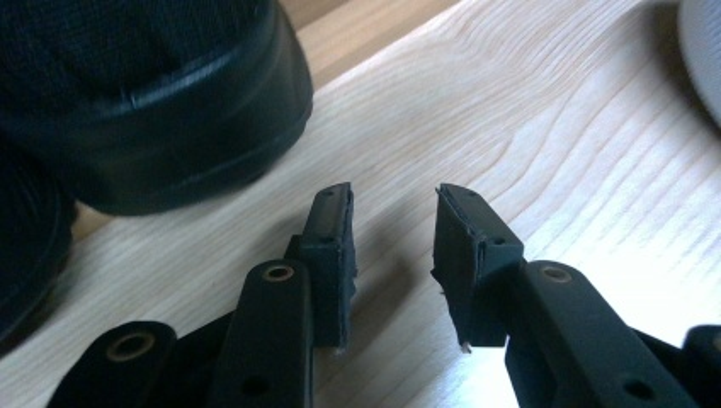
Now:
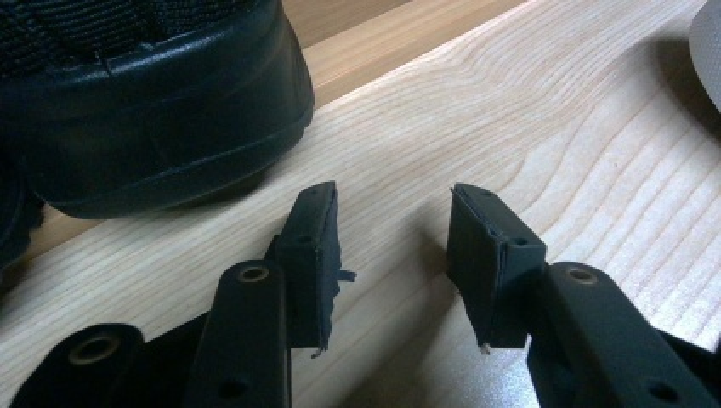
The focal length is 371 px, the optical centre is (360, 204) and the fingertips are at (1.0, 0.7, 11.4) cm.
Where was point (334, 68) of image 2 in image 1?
[331, 50]
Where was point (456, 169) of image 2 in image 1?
[447, 149]
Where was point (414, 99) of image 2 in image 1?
[408, 77]
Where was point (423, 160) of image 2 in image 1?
[417, 142]
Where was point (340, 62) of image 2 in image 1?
[338, 42]
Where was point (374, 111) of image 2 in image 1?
[371, 91]
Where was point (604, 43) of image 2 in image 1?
[599, 9]
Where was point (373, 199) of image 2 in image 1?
[371, 182]
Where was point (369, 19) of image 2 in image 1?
out of view
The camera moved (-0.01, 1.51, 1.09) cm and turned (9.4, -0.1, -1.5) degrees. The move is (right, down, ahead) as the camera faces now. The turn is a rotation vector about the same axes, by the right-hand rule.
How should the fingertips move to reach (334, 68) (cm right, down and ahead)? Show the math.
Match in image 1: (331, 50)
Lens distortion: small
Without the rotation = (331, 50) rotated by (-9.4, 0.1, 1.5) degrees = (336, 117)
Shift in y = 117 - 68 = 49 px
Pixels from centre = 117 - 204 = -87 px
Depth = (focal length · move down - pixels from centre · move ahead) / shift = (371 · 1.51 - (-87) · 1.09) / 49 = (560.21 - (-94.83)) / 49 = 655.04 / 49 = 13.4 cm
Right of the camera = (x - centre x) · depth / focal length = (334 - 360) · 13.4 / 371 = -0.9 cm
Down from the camera = (y - centre y) · depth / focal length = (68 - 204) · 13.4 / 371 = -4.9 cm
From the fingertips = (right, down, depth) - fingertips = (-0.9, -4.9, 13.4) - (1.0, 0.7, 11.4) = (-1.9, -5.6, 2.0) cm
Between the fingers? no
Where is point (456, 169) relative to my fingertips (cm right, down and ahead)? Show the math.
Match in image 1: (447, 149)
Lens distortion: small
Without the rotation = (447, 149) rotated by (-9.4, 0.1, 1.5) degrees = (447, 213)
Shift in y = 213 - 169 = 44 px
Pixels from centre = 213 - 204 = 9 px
Depth = (focal length · move down - pixels from centre · move ahead) / shift = (371 · 1.51 - 9 · 1.09) / 44 = (560.21 - 9.81) / 44 = 550.4 / 44 = 12.5 cm
Right of the camera = (x - centre x) · depth / focal length = (456 - 360) · 12.5 / 371 = 3.2 cm
Down from the camera = (y - centre y) · depth / focal length = (169 - 204) · 12.5 / 371 = -1.2 cm
From the fingertips = (right, down, depth) - fingertips = (3.2, -1.2, 12.5) - (1.0, 0.7, 11.4) = (2.2, -1.9, 1.1) cm
Between the fingers? no
